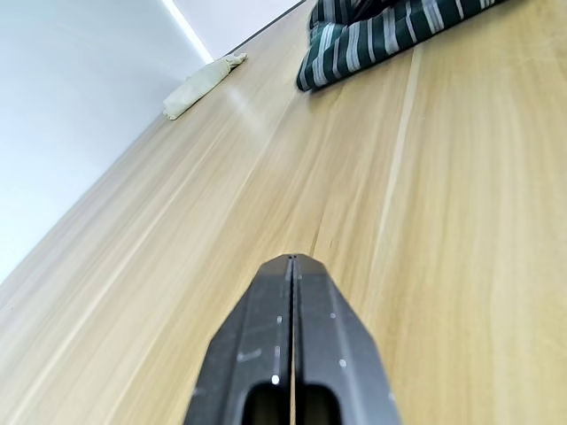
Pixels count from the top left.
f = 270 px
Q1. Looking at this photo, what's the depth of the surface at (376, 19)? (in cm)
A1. 25

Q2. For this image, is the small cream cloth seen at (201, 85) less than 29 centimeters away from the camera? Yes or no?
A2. no

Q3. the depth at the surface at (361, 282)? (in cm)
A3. 14

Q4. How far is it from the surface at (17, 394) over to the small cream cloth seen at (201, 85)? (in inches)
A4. 24

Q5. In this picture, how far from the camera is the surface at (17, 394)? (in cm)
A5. 23

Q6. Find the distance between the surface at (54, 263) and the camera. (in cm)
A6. 42

